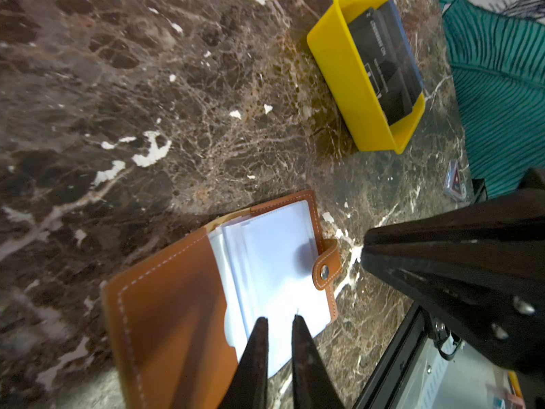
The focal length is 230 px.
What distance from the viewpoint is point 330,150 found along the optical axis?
0.209 m

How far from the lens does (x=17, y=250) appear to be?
0.095 metres

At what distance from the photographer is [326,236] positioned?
0.660ft

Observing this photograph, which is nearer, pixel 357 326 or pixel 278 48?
pixel 278 48

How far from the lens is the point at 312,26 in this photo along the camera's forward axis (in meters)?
0.200

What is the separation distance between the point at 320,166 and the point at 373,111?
60 millimetres

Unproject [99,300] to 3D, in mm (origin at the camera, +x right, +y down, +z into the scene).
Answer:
(-80, 41, 109)

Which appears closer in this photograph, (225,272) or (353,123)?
(225,272)

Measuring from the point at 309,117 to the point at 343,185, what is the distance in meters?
0.068

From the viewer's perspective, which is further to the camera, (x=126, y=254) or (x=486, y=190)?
(x=486, y=190)

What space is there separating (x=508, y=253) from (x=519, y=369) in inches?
2.29

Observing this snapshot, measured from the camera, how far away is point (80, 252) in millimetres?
106

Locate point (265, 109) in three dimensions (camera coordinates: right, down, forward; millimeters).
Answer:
(-5, -66, 167)

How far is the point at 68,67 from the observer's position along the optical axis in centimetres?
10.4

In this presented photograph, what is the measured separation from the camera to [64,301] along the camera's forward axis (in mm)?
103

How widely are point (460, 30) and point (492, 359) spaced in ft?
1.962

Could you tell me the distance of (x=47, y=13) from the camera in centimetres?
10.1

